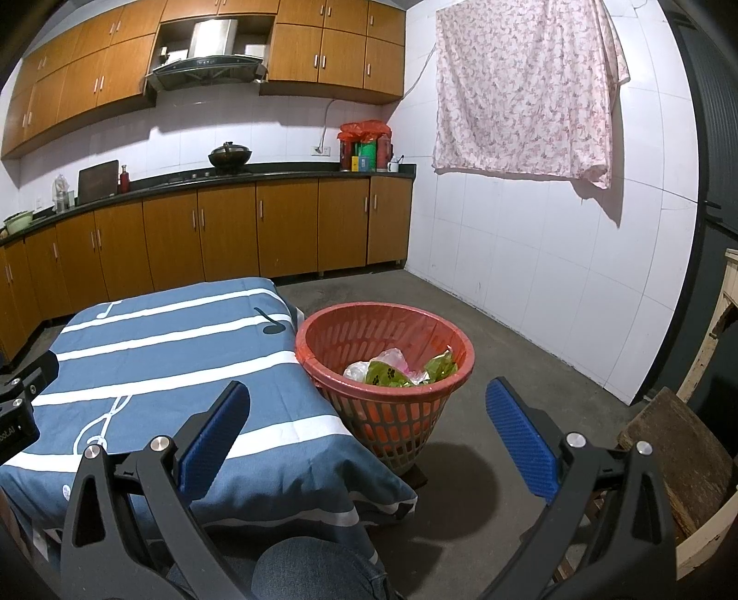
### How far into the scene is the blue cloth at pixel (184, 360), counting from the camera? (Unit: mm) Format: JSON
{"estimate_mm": 349}

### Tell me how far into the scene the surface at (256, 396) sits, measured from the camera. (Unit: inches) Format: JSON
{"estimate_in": 11.9}

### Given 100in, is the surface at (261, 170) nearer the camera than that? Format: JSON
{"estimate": true}

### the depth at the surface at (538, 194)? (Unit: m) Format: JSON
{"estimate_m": 1.158}

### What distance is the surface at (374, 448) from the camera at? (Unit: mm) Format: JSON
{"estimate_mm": 399}

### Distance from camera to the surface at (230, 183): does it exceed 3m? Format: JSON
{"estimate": false}

